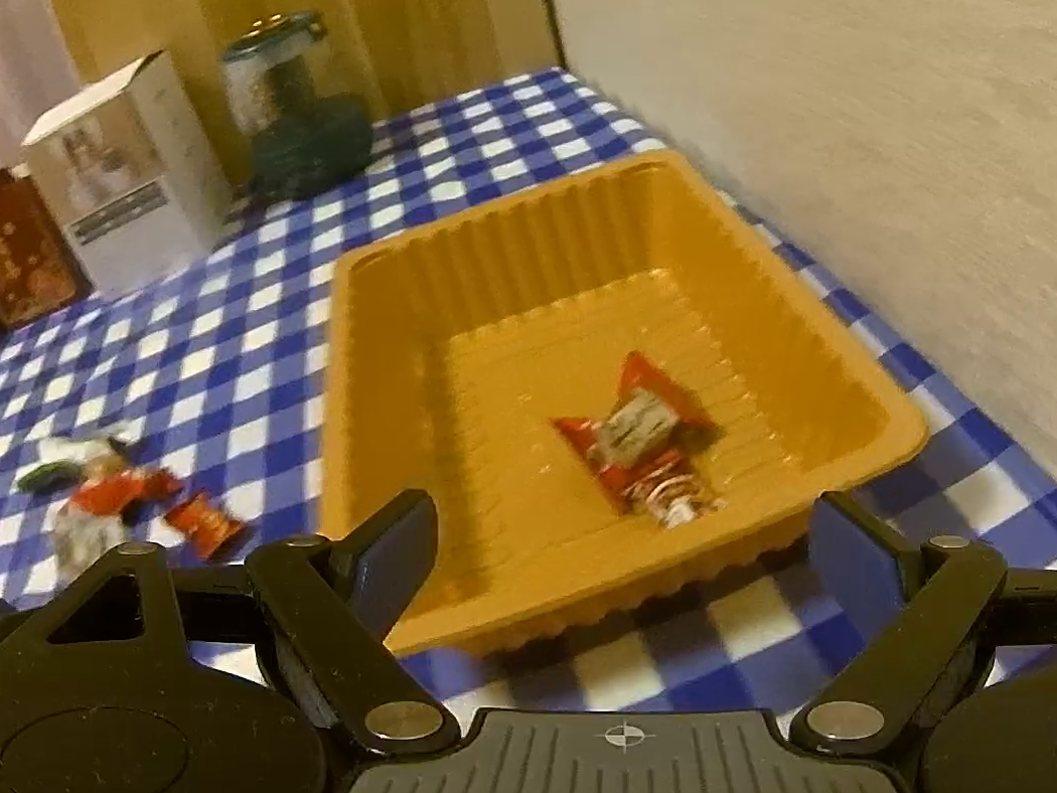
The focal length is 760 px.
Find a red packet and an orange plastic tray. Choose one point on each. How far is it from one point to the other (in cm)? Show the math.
Red packet: pixel (636, 423), depth ≈ 31.8 cm
Orange plastic tray: pixel (342, 332), depth ≈ 35.8 cm
Offset in the image plane ≈ 14.9 cm
Depth offset = 35.8 − 31.8 = 4.0 cm
Total distance = √(offset in the image plane² + depth offset²) = √(14.9² + 4.0²) = 15.4 cm
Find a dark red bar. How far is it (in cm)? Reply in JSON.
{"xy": [672, 493], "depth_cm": 30.1}
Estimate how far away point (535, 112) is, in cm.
70.3
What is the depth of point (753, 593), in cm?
27.4
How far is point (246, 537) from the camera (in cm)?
34.7
